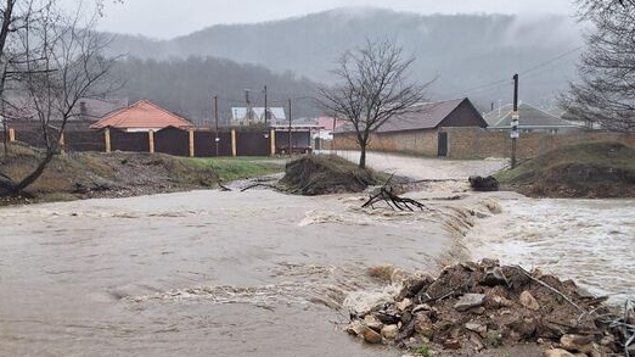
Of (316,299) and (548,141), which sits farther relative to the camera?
(548,141)

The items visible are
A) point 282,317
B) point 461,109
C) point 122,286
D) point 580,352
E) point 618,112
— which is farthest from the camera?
point 461,109

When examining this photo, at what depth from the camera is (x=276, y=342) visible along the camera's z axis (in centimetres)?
638

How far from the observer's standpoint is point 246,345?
626 centimetres

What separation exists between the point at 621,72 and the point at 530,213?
1029cm

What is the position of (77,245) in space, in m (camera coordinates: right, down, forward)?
(-5.13, 1.43, 12.40)

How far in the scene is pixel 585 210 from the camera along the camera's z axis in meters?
20.9

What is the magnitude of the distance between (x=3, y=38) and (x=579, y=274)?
10.5 m

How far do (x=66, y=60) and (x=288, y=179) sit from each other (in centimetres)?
1150

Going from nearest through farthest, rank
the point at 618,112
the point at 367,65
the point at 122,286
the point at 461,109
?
the point at 122,286
the point at 618,112
the point at 367,65
the point at 461,109

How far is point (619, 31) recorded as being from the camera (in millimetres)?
25650

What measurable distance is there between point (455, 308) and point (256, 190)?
21.1 metres

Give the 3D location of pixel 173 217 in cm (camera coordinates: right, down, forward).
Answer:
(-424, 115, 1720)

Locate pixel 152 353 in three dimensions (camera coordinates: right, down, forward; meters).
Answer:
(-1.69, 1.79, 5.95)

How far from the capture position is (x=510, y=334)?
629cm

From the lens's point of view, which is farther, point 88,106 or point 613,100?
point 88,106

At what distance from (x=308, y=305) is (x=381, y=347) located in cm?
168

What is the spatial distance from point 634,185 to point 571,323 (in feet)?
76.6

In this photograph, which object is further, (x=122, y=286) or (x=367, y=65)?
(x=367, y=65)

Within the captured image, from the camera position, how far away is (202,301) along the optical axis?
783 cm

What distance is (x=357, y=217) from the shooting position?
55.7 ft

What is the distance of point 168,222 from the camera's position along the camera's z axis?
52.4 ft

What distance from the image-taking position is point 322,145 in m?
69.1
